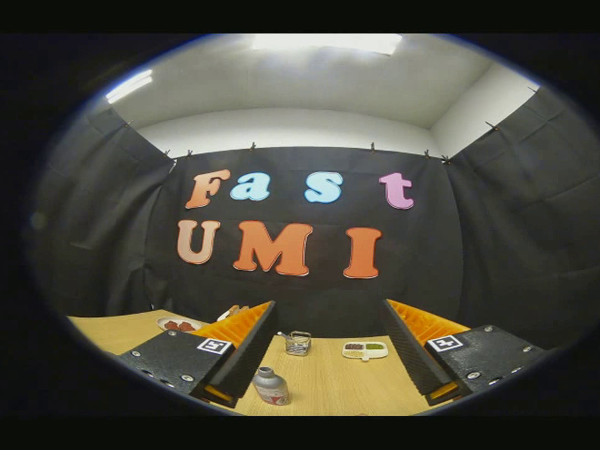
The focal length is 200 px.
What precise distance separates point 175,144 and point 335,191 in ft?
6.29

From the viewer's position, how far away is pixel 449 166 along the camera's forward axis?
101.4 cm

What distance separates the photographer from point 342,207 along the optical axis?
0.98m

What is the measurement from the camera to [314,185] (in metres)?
1.03

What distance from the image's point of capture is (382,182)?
3.333 feet

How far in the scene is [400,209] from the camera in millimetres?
964

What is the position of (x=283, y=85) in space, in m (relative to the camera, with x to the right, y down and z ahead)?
(-0.237, -1.696, 1.689)

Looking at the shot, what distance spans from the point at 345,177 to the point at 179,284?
114.2cm

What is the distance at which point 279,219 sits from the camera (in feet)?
3.28

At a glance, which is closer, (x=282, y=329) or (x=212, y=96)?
(x=282, y=329)

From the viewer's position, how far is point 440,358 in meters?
0.05

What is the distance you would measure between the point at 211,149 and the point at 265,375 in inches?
80.68

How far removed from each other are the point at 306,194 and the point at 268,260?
415mm

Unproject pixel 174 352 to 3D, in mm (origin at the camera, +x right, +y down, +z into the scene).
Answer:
(-60, 64, 61)

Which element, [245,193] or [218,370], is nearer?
[218,370]

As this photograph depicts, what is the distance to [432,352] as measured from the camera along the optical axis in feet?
0.20

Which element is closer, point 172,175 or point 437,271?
point 437,271
